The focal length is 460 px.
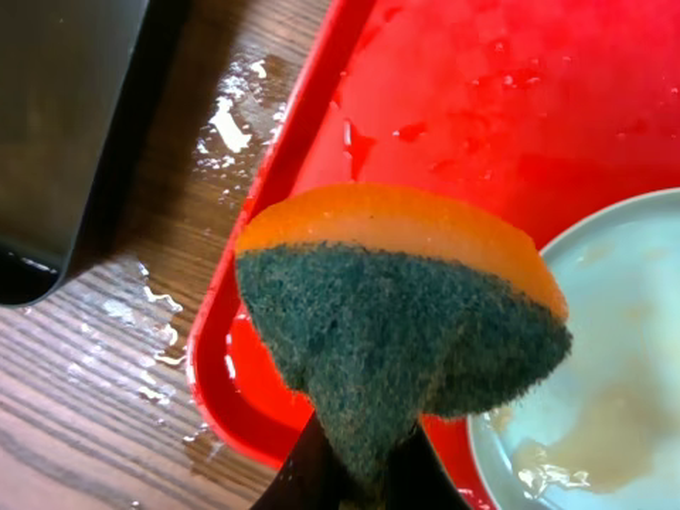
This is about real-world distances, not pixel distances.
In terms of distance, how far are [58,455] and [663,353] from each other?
0.999 ft

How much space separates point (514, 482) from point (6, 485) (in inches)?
10.30

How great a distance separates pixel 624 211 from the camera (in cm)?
19.4

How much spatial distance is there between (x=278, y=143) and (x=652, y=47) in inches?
6.57

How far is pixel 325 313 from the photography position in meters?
0.071

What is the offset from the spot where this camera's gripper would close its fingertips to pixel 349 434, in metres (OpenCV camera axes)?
(-0.003, -0.007, -0.025)

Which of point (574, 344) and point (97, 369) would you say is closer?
point (574, 344)

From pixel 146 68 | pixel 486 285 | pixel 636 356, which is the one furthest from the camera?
pixel 636 356

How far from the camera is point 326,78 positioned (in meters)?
0.197

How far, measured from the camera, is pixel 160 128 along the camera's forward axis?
213 millimetres

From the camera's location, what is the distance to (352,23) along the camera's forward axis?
19.4 centimetres

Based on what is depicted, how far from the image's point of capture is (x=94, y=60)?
0.684ft

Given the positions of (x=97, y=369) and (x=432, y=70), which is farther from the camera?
(x=97, y=369)

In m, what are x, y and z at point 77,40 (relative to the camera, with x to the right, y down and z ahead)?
(-0.115, -0.094, 0.208)

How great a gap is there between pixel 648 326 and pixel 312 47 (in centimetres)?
19.9

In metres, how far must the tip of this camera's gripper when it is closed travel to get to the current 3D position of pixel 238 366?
0.143

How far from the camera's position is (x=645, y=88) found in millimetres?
193

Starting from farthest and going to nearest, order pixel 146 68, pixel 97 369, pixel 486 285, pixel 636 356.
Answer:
1. pixel 97 369
2. pixel 636 356
3. pixel 146 68
4. pixel 486 285

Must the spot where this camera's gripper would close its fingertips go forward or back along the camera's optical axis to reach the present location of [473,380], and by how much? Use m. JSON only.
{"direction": "back", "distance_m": 0.018}

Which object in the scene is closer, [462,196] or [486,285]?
[486,285]

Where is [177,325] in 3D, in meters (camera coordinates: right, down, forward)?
(-0.078, 0.034, 0.227)

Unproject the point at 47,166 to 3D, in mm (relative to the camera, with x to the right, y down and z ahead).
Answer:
(-133, -40, 217)

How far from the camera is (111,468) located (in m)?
0.242

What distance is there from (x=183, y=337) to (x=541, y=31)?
0.216 metres

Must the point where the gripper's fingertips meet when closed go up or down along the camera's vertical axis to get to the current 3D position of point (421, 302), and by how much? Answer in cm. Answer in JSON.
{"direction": "up", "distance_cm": 2.7}

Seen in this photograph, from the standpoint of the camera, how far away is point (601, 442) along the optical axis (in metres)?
0.215

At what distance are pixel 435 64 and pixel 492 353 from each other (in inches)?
6.31
